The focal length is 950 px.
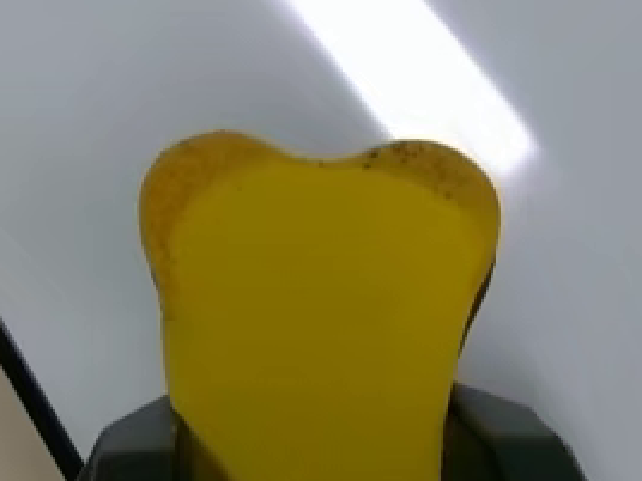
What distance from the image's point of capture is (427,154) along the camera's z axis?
9.9 cm

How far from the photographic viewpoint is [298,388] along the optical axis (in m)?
0.09

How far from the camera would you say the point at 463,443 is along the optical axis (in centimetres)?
8.4

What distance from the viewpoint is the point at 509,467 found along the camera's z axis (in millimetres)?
76

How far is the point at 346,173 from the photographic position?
9.4 cm

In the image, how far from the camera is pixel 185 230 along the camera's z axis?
0.305 ft

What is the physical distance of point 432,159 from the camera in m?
0.10

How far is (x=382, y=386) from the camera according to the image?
8.9 cm

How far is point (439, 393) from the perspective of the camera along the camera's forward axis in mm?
89

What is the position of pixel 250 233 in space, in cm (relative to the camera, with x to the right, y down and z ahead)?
(-0.7, -0.1, 9.2)

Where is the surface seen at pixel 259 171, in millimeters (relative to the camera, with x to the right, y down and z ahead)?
(-6, -7, 94)
